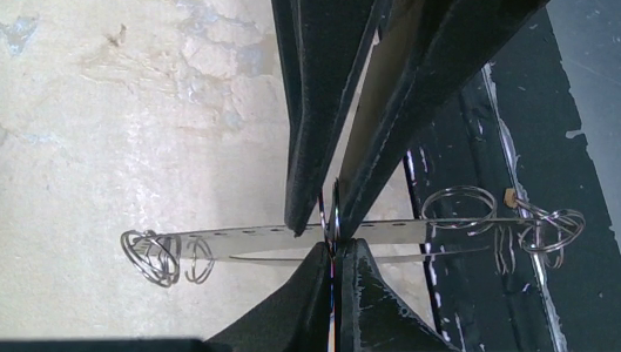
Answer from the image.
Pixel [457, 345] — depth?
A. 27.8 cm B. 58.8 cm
A. 27.8 cm
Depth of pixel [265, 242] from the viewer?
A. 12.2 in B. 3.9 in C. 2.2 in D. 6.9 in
A. 12.2 in
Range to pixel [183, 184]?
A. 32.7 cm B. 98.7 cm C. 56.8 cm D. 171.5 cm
A. 32.7 cm
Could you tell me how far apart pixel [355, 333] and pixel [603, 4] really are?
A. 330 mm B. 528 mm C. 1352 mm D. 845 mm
A. 330 mm
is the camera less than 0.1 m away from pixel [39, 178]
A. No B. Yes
A. No
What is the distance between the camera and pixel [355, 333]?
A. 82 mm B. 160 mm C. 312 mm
A. 82 mm
